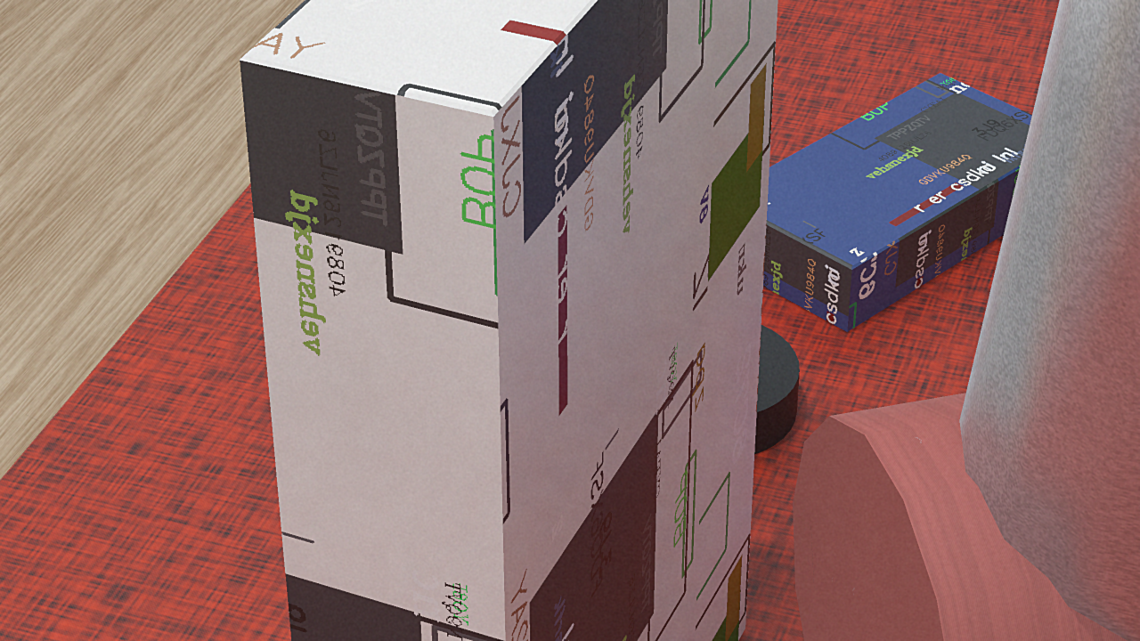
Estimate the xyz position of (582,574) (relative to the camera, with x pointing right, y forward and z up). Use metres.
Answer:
(0.003, 0.646, -0.065)

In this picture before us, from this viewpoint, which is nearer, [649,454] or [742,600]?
[649,454]

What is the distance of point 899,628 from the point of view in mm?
528

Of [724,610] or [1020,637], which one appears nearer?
[1020,637]

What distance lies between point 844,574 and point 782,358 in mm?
357

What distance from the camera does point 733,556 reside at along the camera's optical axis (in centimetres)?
78.7

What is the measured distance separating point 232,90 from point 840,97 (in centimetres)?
176.7

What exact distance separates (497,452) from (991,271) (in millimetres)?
464

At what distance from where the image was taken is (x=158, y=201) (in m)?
2.607

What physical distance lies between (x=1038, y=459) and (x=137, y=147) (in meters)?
2.282

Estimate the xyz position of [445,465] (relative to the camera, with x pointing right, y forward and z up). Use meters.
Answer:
(-0.028, 0.577, -0.033)

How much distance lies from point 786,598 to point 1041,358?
14.55 inches

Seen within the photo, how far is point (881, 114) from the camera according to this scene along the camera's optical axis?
1.032 meters

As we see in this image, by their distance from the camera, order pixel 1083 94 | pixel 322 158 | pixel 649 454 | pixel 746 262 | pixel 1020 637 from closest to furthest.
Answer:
pixel 1083 94
pixel 1020 637
pixel 322 158
pixel 649 454
pixel 746 262

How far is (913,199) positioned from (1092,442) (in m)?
0.508

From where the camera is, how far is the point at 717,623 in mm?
787

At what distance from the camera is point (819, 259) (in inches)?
37.49

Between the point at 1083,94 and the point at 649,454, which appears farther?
the point at 649,454

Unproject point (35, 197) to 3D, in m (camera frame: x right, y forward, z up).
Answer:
(-0.555, 2.615, 0.128)

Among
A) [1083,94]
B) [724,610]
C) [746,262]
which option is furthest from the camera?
[724,610]

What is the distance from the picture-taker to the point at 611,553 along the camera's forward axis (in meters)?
0.665

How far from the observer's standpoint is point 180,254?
2528 millimetres

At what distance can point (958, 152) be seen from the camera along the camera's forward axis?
100.8 centimetres
